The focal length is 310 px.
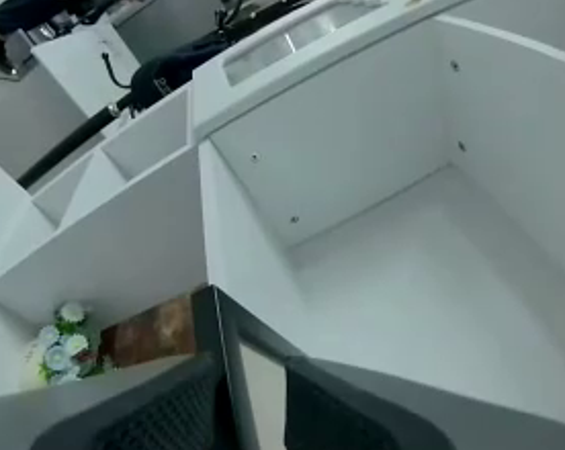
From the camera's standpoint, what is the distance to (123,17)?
1991 millimetres

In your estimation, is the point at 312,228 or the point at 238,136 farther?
the point at 312,228

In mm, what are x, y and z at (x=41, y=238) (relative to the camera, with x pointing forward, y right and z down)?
(603, -560, 37)

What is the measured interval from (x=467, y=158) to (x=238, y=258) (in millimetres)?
378

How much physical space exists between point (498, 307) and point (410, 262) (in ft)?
0.41

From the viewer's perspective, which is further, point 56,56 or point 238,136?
point 56,56

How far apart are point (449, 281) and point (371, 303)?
0.341ft

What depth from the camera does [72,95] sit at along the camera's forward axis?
3.300 feet

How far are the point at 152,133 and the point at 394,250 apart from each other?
1.658 ft

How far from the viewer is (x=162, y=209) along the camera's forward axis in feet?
1.33

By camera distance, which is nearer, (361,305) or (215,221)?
(215,221)

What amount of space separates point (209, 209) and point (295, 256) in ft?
0.86

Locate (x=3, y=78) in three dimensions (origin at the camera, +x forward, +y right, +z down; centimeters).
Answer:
(165.9, -210.1, -109.9)

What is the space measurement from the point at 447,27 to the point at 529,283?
31.4 cm

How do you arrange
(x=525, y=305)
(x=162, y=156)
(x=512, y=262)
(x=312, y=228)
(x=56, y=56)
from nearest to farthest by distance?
1. (x=525, y=305)
2. (x=512, y=262)
3. (x=312, y=228)
4. (x=162, y=156)
5. (x=56, y=56)

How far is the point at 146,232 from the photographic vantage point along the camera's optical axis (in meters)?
0.42

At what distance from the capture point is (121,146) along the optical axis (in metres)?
0.59

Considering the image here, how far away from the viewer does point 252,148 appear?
377 millimetres

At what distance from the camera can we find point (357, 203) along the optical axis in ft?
1.57

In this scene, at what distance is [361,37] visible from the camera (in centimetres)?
32.0

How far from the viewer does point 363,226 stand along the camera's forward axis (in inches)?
18.91

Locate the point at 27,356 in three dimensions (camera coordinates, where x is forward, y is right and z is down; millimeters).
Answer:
(438, -460, 251)

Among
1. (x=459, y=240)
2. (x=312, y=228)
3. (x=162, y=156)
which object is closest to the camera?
(x=459, y=240)
